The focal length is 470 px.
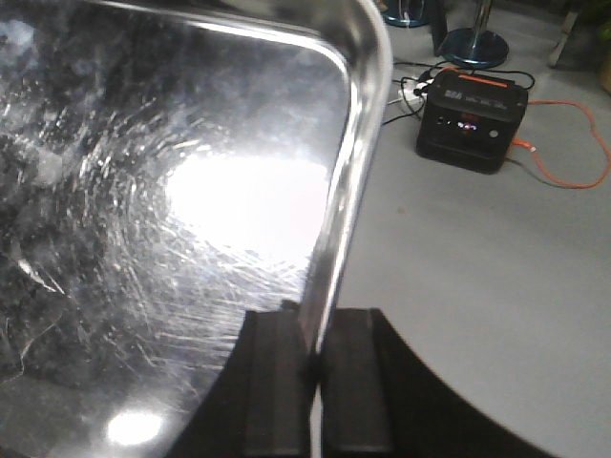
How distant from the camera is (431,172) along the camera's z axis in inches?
65.09

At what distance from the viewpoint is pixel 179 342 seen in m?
0.154

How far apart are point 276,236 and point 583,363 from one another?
48.82 inches

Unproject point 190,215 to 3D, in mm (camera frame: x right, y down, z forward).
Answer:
(-38, 1, 159)

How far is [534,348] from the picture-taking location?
1120 mm

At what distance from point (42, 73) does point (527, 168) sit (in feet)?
5.087

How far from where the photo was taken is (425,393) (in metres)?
0.080

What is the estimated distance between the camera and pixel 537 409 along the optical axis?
103.1 cm

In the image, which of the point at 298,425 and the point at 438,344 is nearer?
the point at 298,425

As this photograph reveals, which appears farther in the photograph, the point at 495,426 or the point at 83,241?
the point at 83,241

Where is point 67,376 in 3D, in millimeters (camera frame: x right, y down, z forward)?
(-82, 56, 164)

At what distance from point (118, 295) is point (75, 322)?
2.2 cm

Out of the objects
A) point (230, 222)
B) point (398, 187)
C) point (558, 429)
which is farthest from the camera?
point (398, 187)

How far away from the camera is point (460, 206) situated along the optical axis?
1458mm

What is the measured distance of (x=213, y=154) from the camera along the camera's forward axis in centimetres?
16.8

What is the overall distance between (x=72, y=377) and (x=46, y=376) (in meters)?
0.014

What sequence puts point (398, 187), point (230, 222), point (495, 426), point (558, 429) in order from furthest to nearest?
point (398, 187) → point (558, 429) → point (230, 222) → point (495, 426)

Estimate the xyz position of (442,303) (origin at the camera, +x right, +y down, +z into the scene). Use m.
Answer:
(0.352, 0.234, 1.226)

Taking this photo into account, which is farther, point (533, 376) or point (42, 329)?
point (533, 376)

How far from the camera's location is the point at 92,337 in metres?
0.161

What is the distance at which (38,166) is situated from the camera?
189 mm

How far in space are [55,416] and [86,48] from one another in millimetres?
145

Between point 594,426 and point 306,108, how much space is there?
123.8cm
